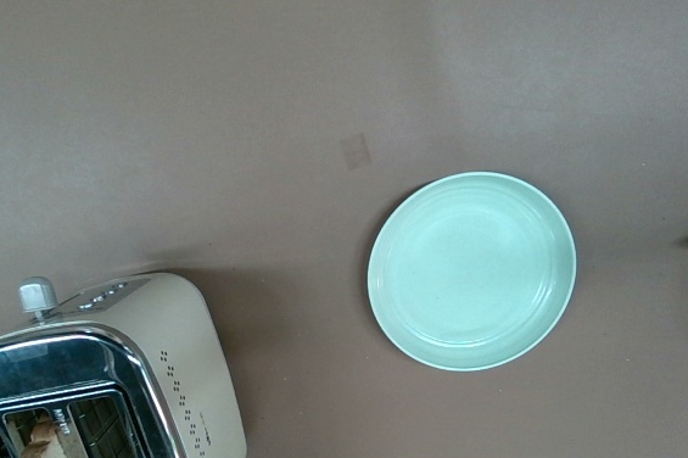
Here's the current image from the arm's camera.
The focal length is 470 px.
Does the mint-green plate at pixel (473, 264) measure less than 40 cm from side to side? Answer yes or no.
Yes
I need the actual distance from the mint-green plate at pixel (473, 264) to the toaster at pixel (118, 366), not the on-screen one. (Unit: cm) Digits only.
34.2
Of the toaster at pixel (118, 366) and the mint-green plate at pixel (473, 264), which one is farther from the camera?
mint-green plate
